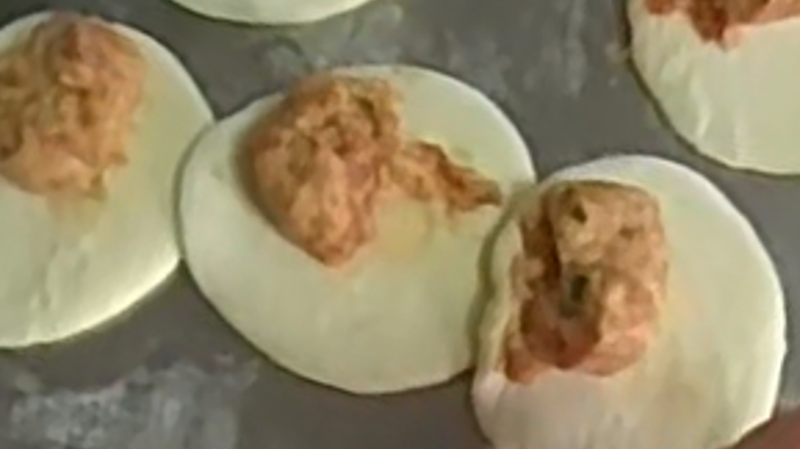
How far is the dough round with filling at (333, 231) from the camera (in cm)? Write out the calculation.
Opposite edges: (179, 179), (535, 179)
Physical size ≈ 9.4 cm
Apparent size = 535 − 179 = 356 px
Focal length ≈ 1670 px
Distance from the camera = focal length × physical size / apparent size = 1670 × 9.4 / 356 = 44.1 cm
